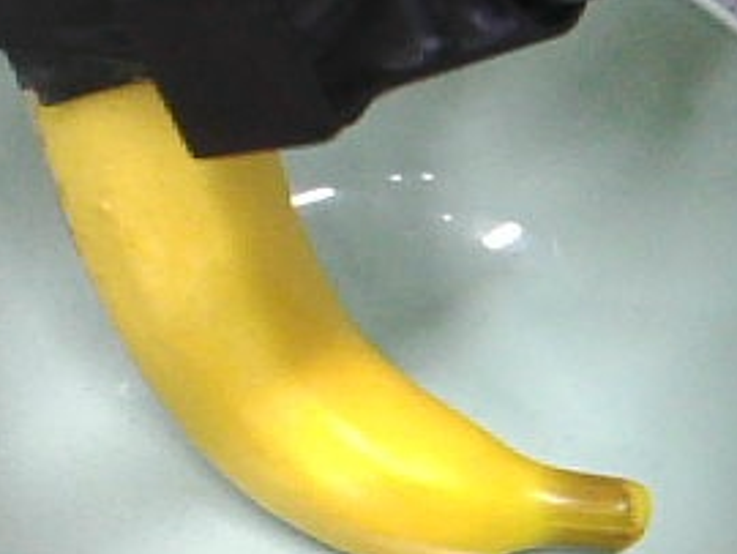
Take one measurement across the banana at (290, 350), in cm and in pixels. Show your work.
Real size ~ 12.1 cm
Endpoints: (36, 119), (513, 553)
Size in pixels = sqrt((513 - 36)**2 + (553 - 119)**2) = 645 px
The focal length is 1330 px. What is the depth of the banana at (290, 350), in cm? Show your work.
Depth = focal length * real size / size in pixels = 1330 * 12.1 / 645 = 25.0 cm
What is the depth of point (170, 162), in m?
0.239
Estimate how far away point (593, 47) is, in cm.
29.9
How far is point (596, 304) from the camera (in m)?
0.318
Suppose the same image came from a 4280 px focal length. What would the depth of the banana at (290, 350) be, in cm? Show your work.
Depth = focal length * real size / size in pixels = 4280 * 12.1 / 645 = 80.3 cm
